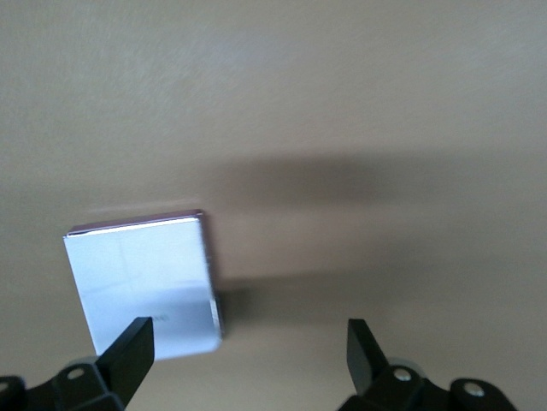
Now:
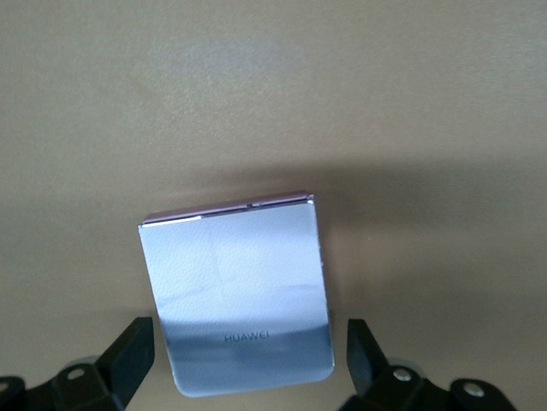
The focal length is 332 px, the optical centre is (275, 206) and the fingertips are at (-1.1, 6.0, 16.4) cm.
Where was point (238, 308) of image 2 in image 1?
[144, 298]
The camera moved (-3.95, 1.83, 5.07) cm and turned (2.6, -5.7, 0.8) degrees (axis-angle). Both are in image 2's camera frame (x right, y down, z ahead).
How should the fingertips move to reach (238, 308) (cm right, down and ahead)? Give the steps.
Match in image 1: (144, 298)
Lens distortion: small
With the camera's turn undone = (144, 298) rotated by (-2.6, 5.7, -0.8) degrees = (181, 313)
Shift in x = 181 - 238 = -57 px
Pixels from centre = 181 - 275 = -94 px
Depth = (focal length * move right - pixels from centre * move ahead) / shift = (332 * (-3.95) - (-94) * 5.07) / (-57) = (-1311.4 - (-476.58)) / (-57) = -834.82 / (-57) = 14.6 cm
Right of the camera = (x - centre x) * depth / focal length = (238 - 275) * 14.6 / 332 = -1.6 cm
Down from the camera = (y - centre y) * depth / focal length = (308 - 206) * 14.6 / 332 = 4.5 cm
Offset = (right, down, depth) - fingertips = (-1.6, 4.5, 14.6) - (-1.1, 6.0, 16.4) = (-0.5, -1.5, -1.8) cm
If I closed now, would that point be between the fingertips? maybe
